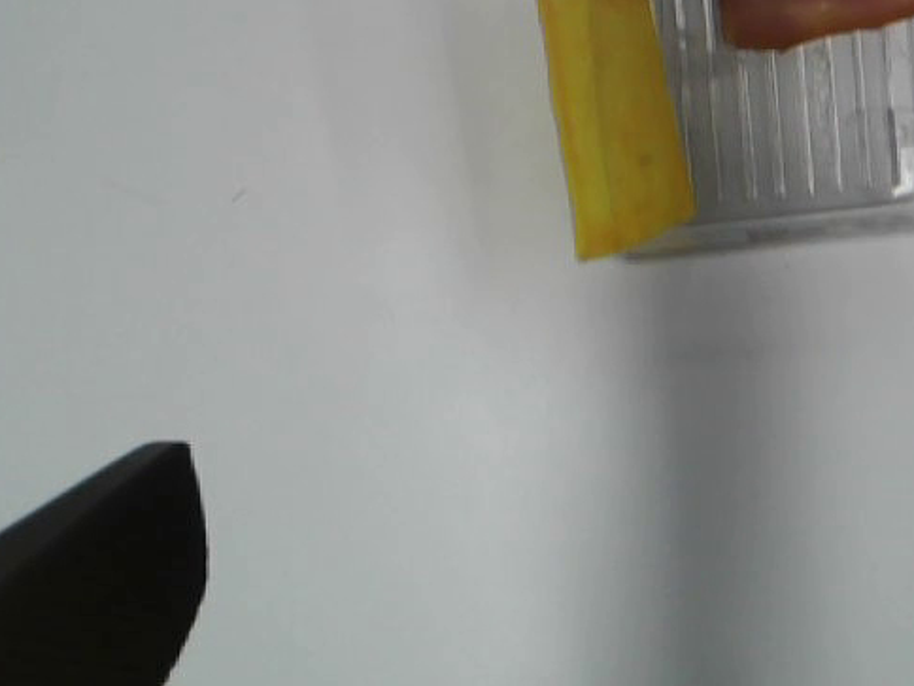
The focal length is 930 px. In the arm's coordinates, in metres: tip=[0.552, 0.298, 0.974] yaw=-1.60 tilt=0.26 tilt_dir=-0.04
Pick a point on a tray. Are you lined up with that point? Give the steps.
Tray: pixel (850, 133)
Where the gripper would land: (561, 275)
Gap right in the picture ≈ 0.110 m
Gap up in the picture ≈ 0.057 m
Picture right, in the arm's axes = (cos(yaw), sin(yaw)) = (cos(-1.60), sin(-1.60)) = (-0.029, -1.000)
Picture up, in the arm's axes = (-sin(yaw), cos(yaw)) = (1.000, -0.029)
Move = gap right × picture right + gap up × picture up = 0.110 × (-0.029, -1.000) + 0.057 × (1.000, -0.029) = (0.054, -0.112) m
Goal = tip + move = (0.552, 0.298) + (0.054, -0.112) = (0.606, 0.186) m
Length of the move = √(0.054² + (-0.112)²) = 0.124 m
Lined up (within 0.02 m)? 0.124 ≥ 0.02, so no
